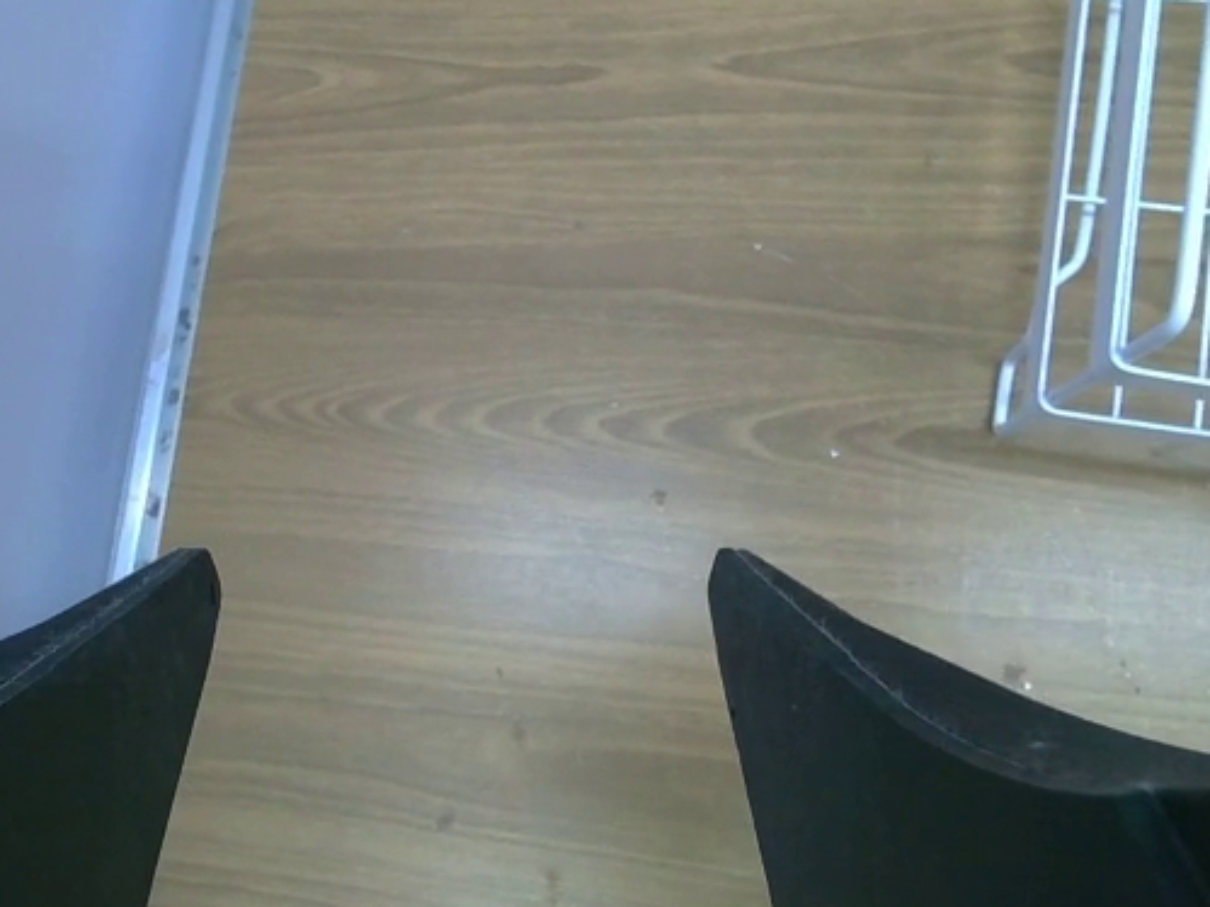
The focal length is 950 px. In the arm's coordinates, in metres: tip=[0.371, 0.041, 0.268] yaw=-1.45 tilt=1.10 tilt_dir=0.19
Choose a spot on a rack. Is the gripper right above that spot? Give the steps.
Rack: pixel (1148, 340)
Spot straight below the gripper: (574, 628)
Offset right in the image ~ 0.168 m
Offset up in the image ~ 0.069 m
Image right, in the arm's axes = (cos(yaw), sin(yaw)) = (cos(-1.45), sin(-1.45)) = (0.121, -0.993)
Image up, in the arm's axes = (-sin(yaw), cos(yaw)) = (0.993, 0.121)
Move = offset right * image right + offset up * image up = 0.168 * (0.121, -0.993) + 0.069 * (0.993, 0.121) = (0.089, -0.158) m
New position = tip + move = (0.371, 0.041) + (0.089, -0.158) = (0.460, -0.117) m
Distance to move = sqrt(0.089**2 + (-0.158)**2) = 0.181 m
Lined up (within 0.02 m)? 0.181 >= 0.02, so no
